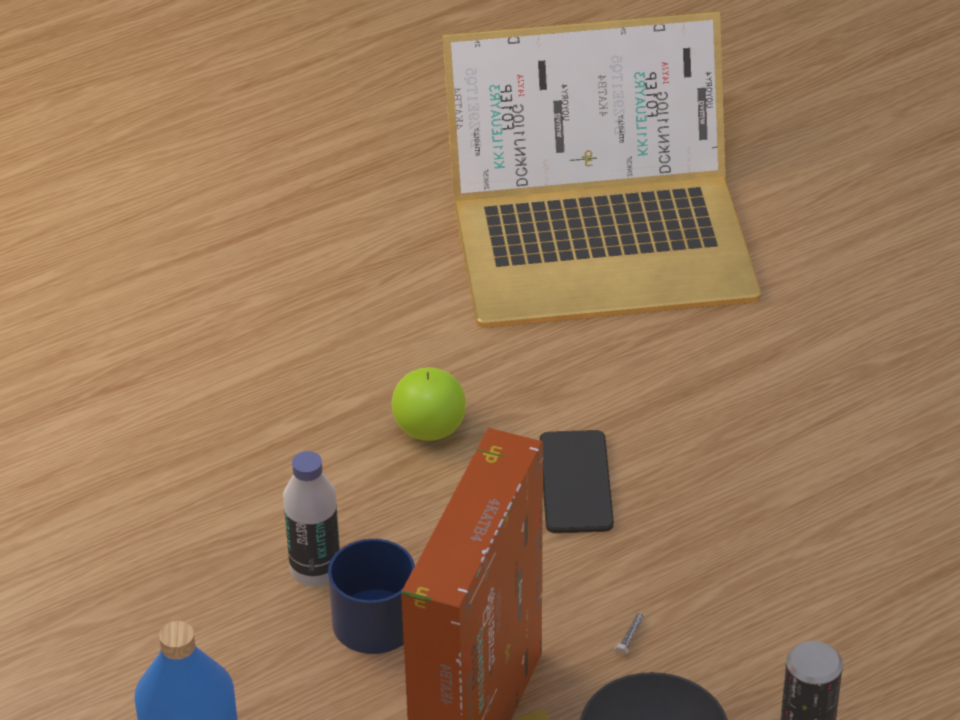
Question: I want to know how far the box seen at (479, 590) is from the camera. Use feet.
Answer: 7.9 feet

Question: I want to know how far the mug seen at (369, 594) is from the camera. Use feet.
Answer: 9.0 feet

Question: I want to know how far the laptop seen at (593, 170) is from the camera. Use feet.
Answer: 10.5 feet

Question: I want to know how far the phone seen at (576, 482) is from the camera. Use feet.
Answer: 9.4 feet

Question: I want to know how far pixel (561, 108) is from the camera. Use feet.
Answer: 10.4 feet

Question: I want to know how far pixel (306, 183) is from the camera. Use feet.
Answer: 10.7 feet

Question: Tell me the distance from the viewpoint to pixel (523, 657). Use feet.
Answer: 8.6 feet

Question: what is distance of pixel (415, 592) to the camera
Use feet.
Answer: 7.7 feet

